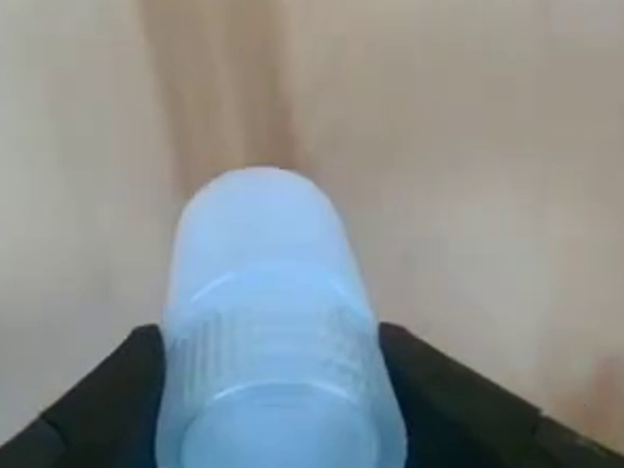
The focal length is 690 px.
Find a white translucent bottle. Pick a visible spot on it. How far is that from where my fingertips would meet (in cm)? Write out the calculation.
Where the fingertips would meet: pixel (281, 360), depth ≈ 10.9 cm
White translucent bottle: pixel (280, 437), depth ≈ 8.6 cm
Forward = object depth − fingertip depth = 8.6 − 10.9 = -2.3 cm
Right of the fingertips ≈ -0.2 cm
Down from the fingertips ≈ 0.6 cm
Distance = √(forward² + right² + down²) = √((-2.3)² + (-0.2)² + 0.6²) = 2.4 cm
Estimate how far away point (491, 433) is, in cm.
7.1
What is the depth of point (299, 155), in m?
0.140
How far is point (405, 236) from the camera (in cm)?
14.5
